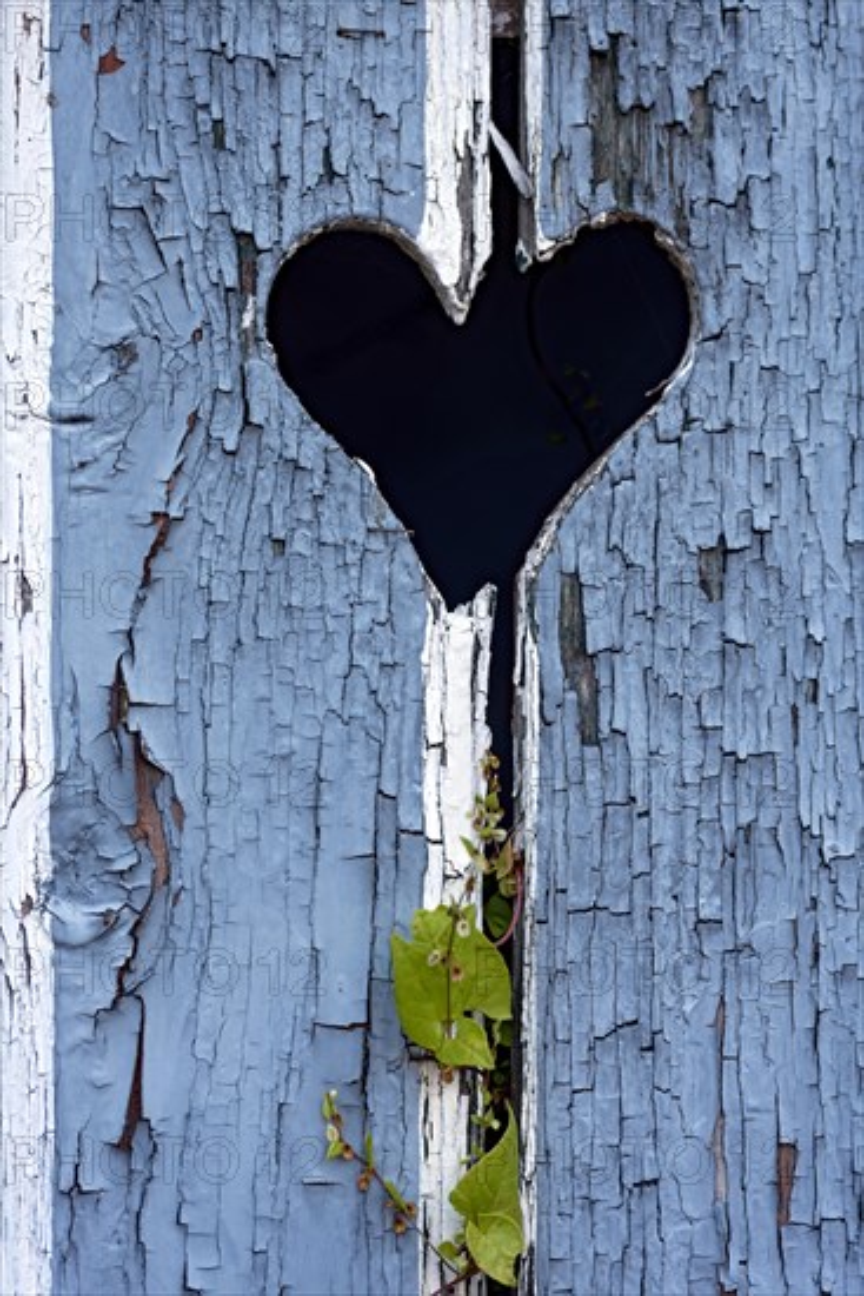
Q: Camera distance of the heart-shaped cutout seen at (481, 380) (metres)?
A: The depth is 0.688 m.
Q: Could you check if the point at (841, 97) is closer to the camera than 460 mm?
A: no
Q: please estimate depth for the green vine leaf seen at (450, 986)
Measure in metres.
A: That's 0.650 m.
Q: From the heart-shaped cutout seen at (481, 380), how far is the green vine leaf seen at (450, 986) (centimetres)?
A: Around 15.4 cm.
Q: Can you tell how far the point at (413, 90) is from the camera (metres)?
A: 0.668 m, roughly.
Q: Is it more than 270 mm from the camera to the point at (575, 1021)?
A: yes
